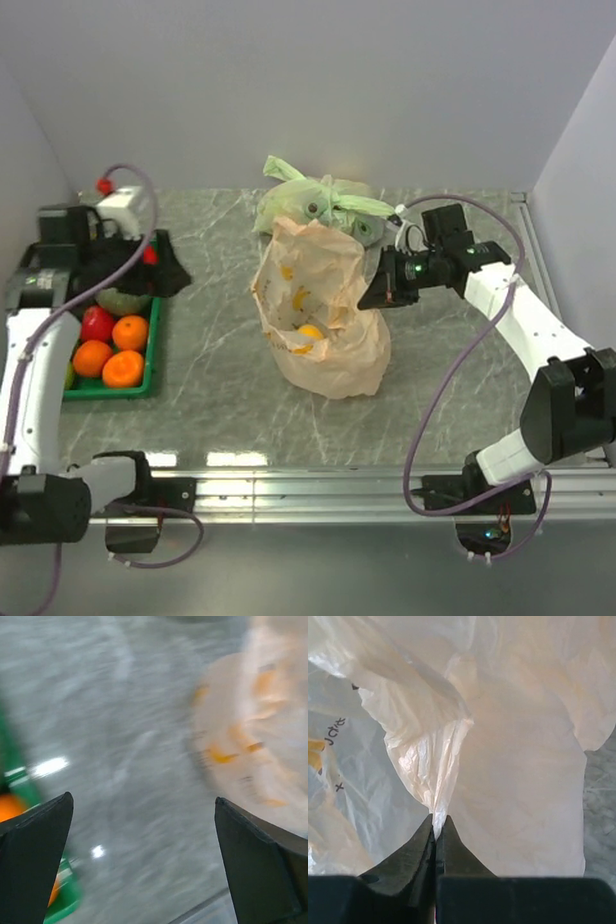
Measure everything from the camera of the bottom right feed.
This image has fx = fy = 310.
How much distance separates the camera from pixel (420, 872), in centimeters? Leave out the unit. 8.1
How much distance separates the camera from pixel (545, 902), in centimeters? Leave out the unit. 3.2
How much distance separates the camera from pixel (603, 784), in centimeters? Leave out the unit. 26.7
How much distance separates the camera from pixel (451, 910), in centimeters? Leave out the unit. 3.2
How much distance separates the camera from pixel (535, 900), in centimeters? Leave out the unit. 3.2
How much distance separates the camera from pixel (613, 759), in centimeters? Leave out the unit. 25.8
